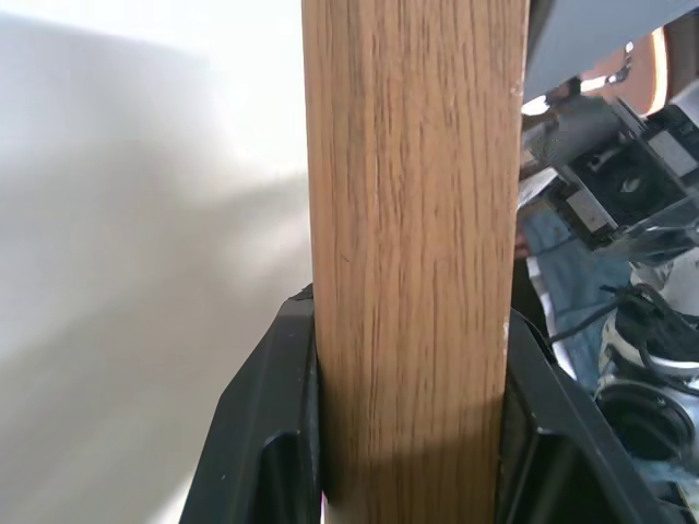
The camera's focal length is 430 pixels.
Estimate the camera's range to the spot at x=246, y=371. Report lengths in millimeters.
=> Close to 65 mm.
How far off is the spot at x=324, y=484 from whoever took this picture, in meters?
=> The spot at x=324, y=484 sits about 0.070 m away.
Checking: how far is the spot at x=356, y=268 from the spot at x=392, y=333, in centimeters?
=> Roughly 1.1 cm.
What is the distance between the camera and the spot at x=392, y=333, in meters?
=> Approximately 0.062 m.
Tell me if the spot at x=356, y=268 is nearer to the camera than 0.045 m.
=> No.
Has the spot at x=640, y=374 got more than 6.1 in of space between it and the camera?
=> Yes.
